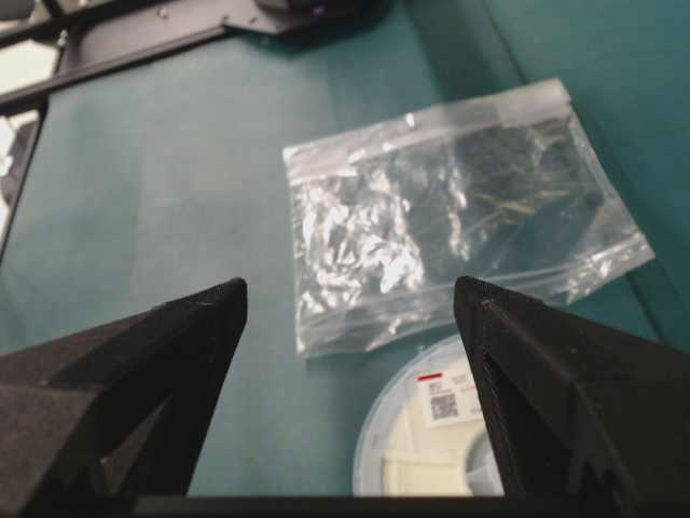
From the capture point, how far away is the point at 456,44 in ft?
2.000

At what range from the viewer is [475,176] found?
493mm

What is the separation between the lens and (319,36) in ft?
2.209

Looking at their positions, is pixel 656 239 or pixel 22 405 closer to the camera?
pixel 22 405

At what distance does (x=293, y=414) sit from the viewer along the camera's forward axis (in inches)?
16.31

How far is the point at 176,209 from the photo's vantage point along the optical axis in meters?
0.561

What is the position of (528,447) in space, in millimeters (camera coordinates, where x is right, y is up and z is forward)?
(31, -30, 117)

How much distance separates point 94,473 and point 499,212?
405 millimetres

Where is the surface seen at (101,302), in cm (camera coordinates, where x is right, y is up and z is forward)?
(-17.6, -2.4, 51.4)

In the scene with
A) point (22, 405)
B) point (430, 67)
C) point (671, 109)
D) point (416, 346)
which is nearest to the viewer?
point (22, 405)

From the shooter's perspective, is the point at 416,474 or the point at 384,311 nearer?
the point at 416,474

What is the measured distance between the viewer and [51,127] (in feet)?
2.253

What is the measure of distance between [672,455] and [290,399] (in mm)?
358

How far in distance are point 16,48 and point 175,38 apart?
22.3 centimetres

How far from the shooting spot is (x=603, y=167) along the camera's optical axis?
1.570 ft

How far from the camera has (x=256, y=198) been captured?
546 millimetres

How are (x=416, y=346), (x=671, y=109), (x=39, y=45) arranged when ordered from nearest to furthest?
(x=416, y=346) < (x=671, y=109) < (x=39, y=45)

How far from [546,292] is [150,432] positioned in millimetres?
339

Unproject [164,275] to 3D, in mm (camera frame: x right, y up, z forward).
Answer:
(-130, -5, 516)

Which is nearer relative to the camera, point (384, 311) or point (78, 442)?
point (78, 442)

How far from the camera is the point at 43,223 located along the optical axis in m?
0.593

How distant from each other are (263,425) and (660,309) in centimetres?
23.9

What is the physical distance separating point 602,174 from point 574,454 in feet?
1.358
